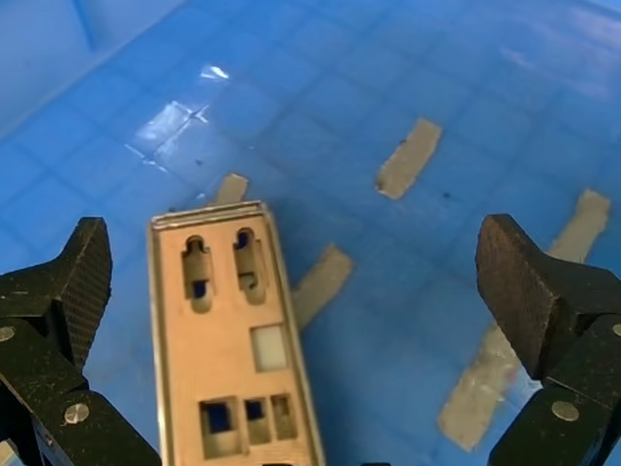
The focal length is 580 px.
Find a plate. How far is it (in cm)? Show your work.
Position in the image: (233, 360)
Edges: (154, 345), (297, 330)
Size in the image = sqrt((297 - 154)^2 + (345 - 330)^2) = 144 px
Physical size ≈ 4.9 cm
Depth = focal length * physical size / size in the image = 580 * 4.9 / 144 = 19.7 cm
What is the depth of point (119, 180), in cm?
26.5
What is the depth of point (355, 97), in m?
0.285
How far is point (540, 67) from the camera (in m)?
0.288
